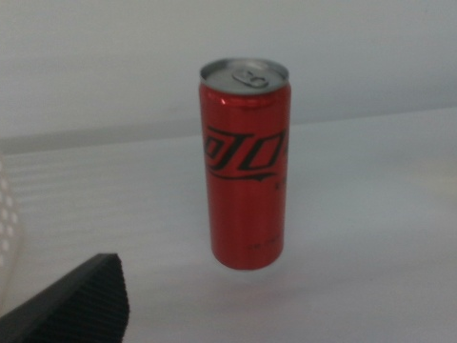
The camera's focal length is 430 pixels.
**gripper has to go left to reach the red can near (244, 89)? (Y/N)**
Y

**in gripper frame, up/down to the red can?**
up: 25 mm

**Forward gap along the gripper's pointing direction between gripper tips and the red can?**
142 mm

